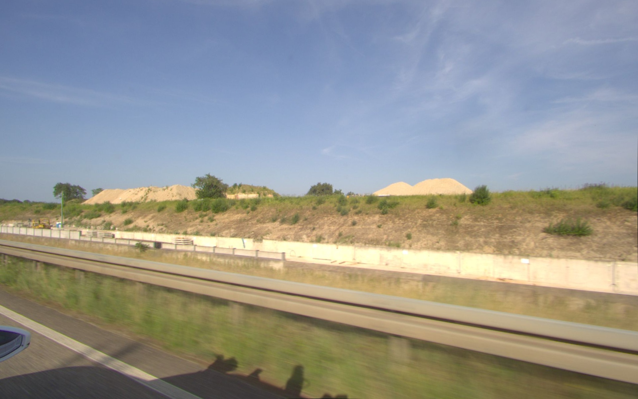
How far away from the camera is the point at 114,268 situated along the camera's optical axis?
5090 mm

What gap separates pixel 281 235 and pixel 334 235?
863 centimetres

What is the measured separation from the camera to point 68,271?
621 cm

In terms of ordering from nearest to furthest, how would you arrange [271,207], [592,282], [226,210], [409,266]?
1. [592,282]
2. [409,266]
3. [271,207]
4. [226,210]

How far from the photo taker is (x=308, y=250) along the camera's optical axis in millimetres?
36028

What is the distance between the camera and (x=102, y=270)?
17.3 ft

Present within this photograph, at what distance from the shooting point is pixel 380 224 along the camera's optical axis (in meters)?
44.6

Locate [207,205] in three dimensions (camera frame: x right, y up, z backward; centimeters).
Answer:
(-2357, 0, -6849)

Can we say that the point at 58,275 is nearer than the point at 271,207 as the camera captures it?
Yes

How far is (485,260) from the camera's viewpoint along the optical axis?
88.3 feet

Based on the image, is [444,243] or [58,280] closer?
[58,280]

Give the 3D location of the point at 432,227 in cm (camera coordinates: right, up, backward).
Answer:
(1424, -271, -4108)

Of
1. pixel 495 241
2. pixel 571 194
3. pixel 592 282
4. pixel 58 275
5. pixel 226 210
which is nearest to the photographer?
pixel 58 275

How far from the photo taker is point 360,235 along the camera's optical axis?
4359 centimetres

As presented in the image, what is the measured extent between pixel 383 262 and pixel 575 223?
21748 millimetres

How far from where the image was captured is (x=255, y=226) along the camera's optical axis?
55.1 m

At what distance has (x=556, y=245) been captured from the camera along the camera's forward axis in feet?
106

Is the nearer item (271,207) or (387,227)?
(387,227)

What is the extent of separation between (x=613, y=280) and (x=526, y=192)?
22.3 metres

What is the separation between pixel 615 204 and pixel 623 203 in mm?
791

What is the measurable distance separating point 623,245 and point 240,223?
5063 cm

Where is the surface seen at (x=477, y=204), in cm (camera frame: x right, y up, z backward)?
(2086, 8, -4315)

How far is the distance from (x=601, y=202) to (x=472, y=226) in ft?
46.5
